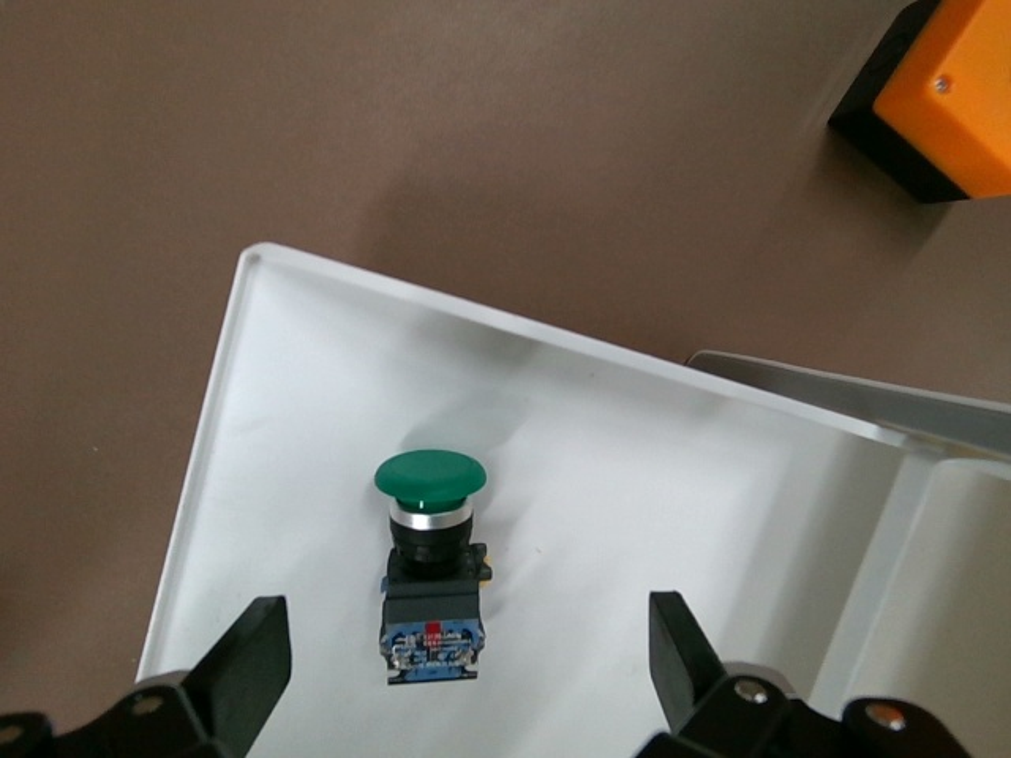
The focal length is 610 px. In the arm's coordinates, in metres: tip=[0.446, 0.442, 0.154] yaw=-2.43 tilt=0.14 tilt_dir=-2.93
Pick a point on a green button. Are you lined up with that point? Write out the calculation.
Green button: at (427, 480)
Spot straight below the gripper: (458, 526)
Error right in the picture ≈ -0.010 m
Error up in the picture ≈ 0.017 m
Picture right, in the arm's axes = (cos(yaw), sin(yaw)) = (cos(-2.43), sin(-2.43)) = (-0.757, -0.653)
Picture up, in the arm's axes = (-sin(yaw), cos(yaw)) = (0.653, -0.757)
Move = error right · picture right + error up · picture up = -0.010 · (-0.757, -0.653) + 0.017 · (0.653, -0.757) = (0.019, -0.006) m
Target = tip + move = (0.446, 0.442) + (0.019, -0.006) = (0.465, 0.436) m
Length of the move = √(0.019² + (-0.006)²) = 0.01992 m
Lined up (within 0.02 m)? 0.01992 < 0.02, so yes
